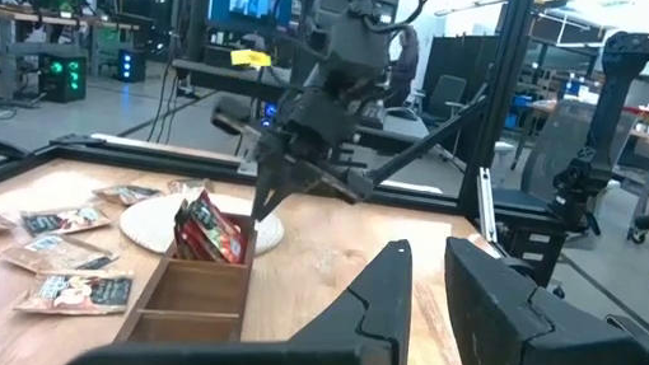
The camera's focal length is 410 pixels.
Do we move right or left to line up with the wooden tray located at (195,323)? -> Left
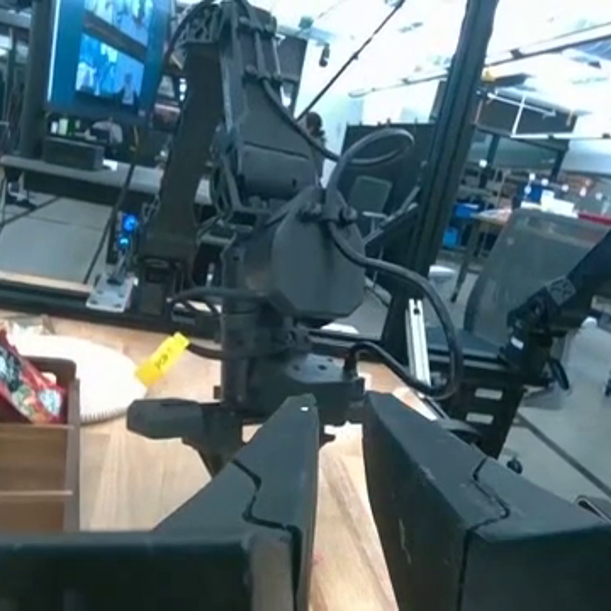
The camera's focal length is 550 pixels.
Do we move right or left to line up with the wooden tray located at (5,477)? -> Left
